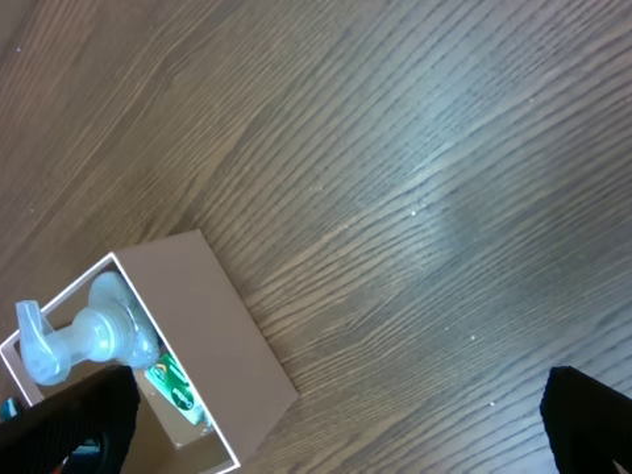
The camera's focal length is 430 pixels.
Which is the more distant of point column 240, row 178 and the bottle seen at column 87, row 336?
Point column 240, row 178
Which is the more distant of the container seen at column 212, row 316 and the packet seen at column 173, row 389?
The packet
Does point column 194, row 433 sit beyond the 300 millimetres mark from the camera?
Yes
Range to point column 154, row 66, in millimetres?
410 millimetres
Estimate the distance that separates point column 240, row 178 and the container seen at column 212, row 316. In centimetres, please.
12.6 centimetres
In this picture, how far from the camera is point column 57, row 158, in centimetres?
48.3 centimetres
